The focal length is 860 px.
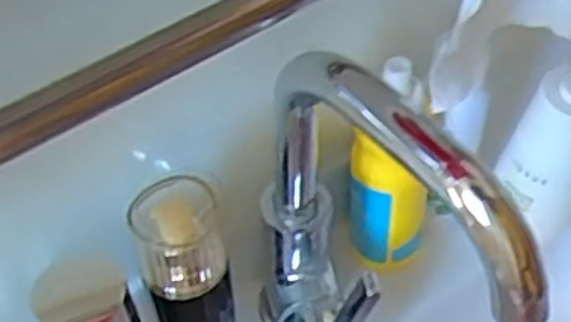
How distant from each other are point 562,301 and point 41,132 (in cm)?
44.0

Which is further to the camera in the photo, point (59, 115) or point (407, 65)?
point (407, 65)

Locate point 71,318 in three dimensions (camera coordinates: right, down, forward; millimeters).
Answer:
(-103, 76, 410)

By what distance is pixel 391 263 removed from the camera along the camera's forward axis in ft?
1.90

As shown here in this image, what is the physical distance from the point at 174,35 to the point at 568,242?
39.4 centimetres

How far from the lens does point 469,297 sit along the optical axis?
22.73 inches

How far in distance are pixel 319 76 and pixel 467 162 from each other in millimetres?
78

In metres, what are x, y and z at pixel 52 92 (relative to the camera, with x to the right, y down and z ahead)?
(-0.085, -0.025, 0.309)

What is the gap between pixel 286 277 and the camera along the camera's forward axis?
496 mm

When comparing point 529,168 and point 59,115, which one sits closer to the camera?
point 59,115

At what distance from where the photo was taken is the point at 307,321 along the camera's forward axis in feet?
1.59

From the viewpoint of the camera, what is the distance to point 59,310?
16.01 inches

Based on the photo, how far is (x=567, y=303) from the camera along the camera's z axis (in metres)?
0.62

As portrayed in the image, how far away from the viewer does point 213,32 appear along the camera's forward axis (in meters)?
0.34

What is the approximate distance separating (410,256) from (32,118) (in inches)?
13.10

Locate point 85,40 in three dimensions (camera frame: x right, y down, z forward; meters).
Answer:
(-0.095, -0.057, 0.406)

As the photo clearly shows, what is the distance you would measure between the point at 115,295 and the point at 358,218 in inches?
8.52

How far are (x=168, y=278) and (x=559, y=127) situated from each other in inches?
10.14

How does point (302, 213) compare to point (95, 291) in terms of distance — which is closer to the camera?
point (95, 291)

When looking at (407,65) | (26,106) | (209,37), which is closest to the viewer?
(26,106)

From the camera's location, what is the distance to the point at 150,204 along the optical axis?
1.397ft

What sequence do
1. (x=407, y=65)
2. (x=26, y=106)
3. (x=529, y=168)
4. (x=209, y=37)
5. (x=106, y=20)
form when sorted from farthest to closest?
1. (x=529, y=168)
2. (x=407, y=65)
3. (x=106, y=20)
4. (x=209, y=37)
5. (x=26, y=106)

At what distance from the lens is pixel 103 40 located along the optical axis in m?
0.41
